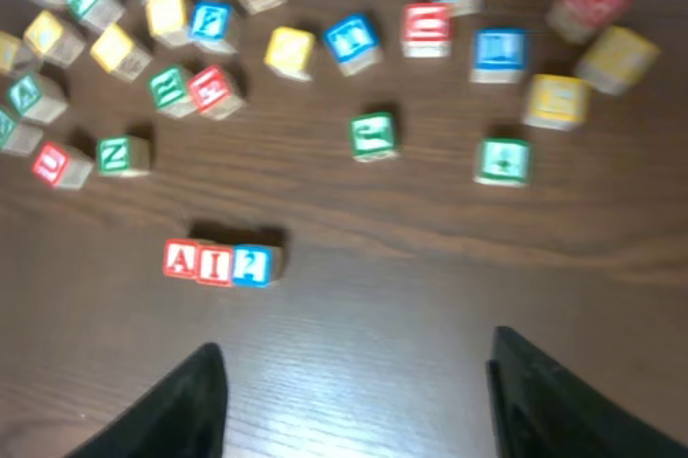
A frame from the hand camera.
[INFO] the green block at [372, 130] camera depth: 13 in
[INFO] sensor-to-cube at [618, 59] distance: 12 in
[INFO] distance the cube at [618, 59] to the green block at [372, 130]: 7 in
